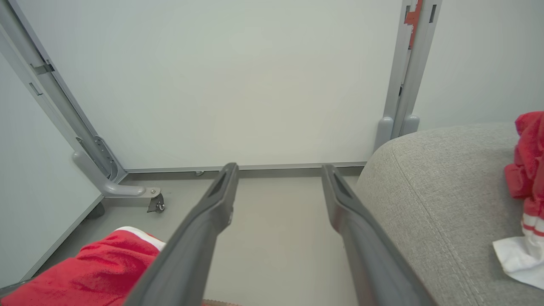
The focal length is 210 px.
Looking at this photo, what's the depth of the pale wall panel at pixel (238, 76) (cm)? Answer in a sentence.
The pale wall panel at pixel (238, 76) has a depth from the camera of 55.1 cm.

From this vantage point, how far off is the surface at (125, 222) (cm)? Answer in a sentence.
From where the picture was taken, the surface at (125, 222) is about 67.4 cm away.

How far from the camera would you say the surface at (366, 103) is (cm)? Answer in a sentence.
The estimated depth of the surface at (366, 103) from the camera is 55.3 cm.

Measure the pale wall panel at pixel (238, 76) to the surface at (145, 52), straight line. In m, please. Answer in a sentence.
The vector from the pale wall panel at pixel (238, 76) to the surface at (145, 52) has a length of 0.248 m.

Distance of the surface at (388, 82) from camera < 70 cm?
Yes.

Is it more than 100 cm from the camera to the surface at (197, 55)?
No.

